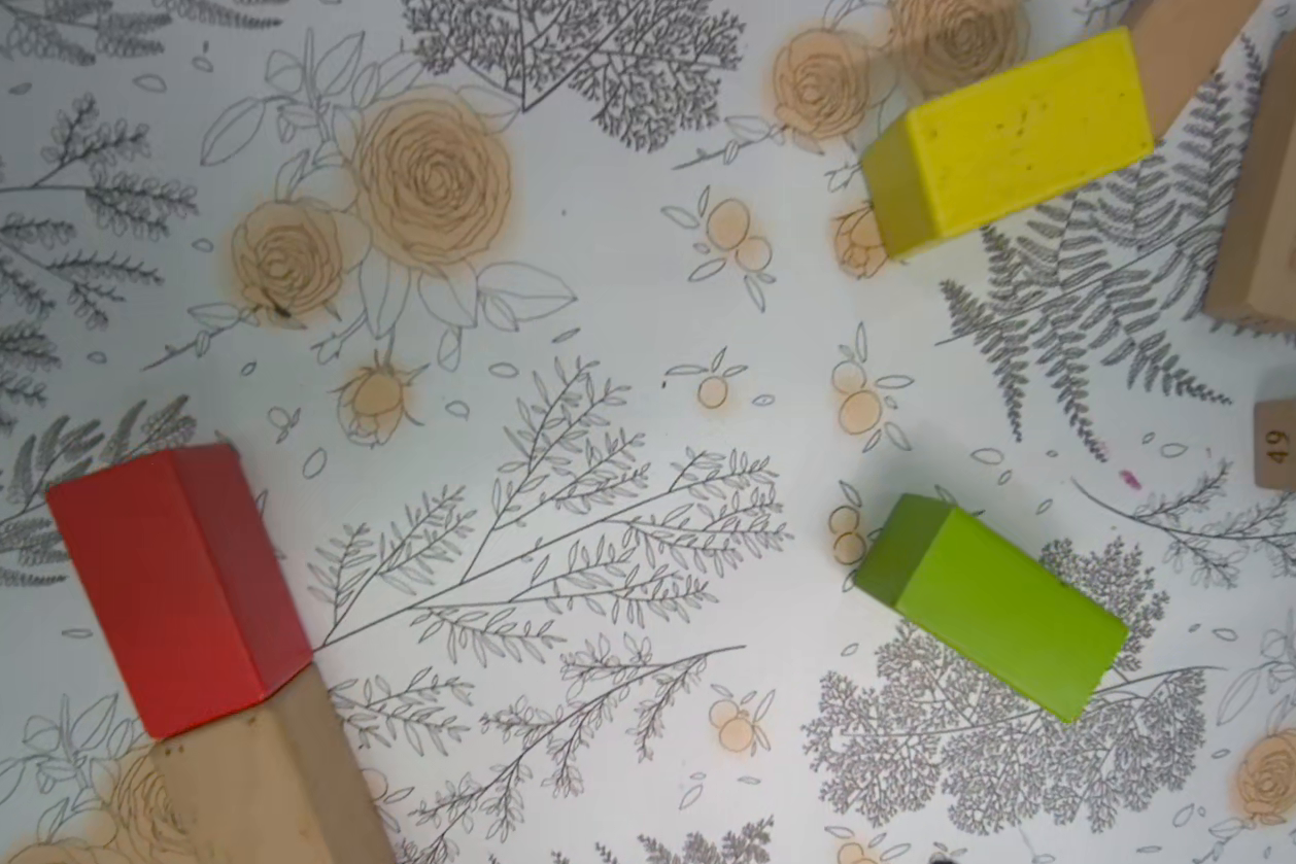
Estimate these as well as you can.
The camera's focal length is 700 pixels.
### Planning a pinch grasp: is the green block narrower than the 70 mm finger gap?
Yes.

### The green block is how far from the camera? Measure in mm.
From the viewpoint of this photo, the green block is 178 mm away.

